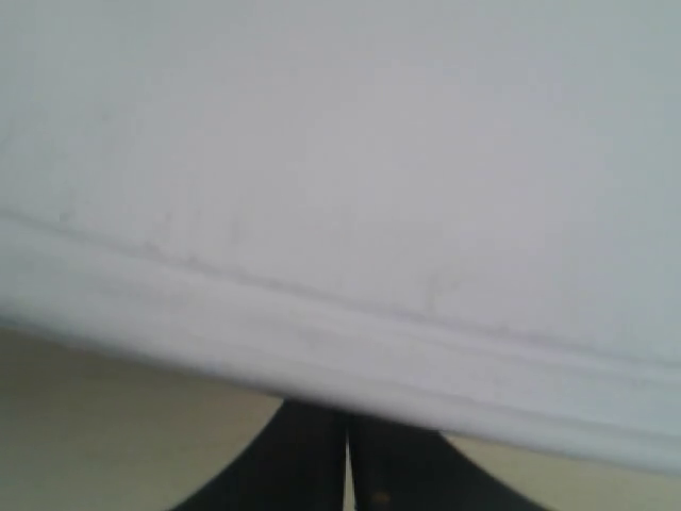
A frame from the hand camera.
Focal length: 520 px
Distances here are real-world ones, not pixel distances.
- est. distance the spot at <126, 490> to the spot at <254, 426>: 4 centimeters
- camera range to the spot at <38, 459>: 14 centimeters
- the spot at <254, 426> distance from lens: 14 centimeters
